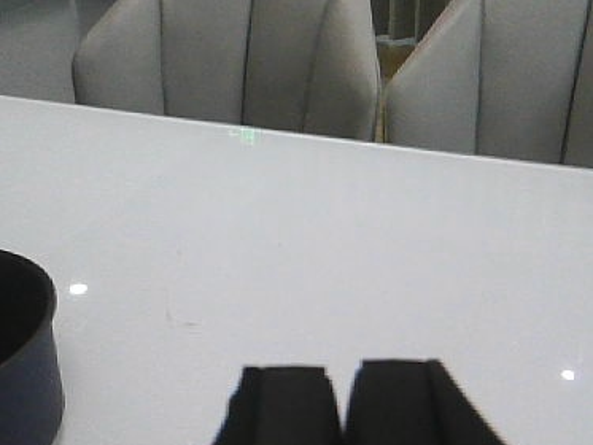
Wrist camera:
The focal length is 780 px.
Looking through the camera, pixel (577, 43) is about 104 centimeters away.
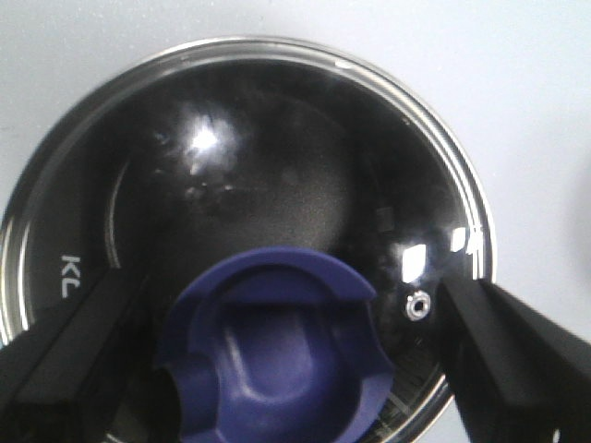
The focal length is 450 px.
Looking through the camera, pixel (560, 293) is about 27 centimeters away.
